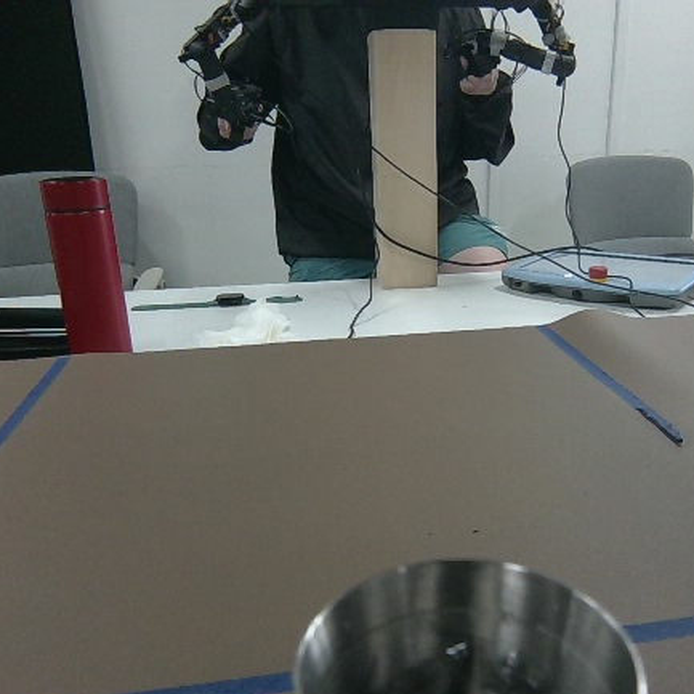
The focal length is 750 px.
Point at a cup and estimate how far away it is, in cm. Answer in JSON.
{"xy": [444, 664], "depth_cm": 13.0}
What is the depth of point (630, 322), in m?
0.662
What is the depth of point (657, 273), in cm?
117.7
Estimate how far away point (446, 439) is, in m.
0.451
